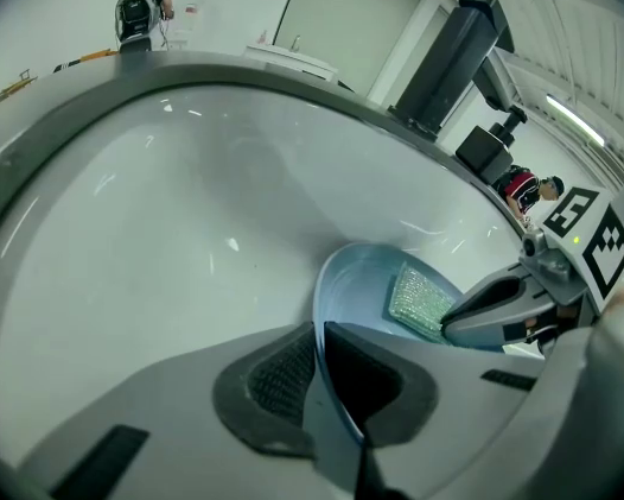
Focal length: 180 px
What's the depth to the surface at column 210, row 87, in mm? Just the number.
70

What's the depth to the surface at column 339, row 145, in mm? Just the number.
120

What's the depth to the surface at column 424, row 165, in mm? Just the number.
150

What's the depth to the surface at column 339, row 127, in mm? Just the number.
113

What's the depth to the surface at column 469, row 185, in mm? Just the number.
183

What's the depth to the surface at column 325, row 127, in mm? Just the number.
110

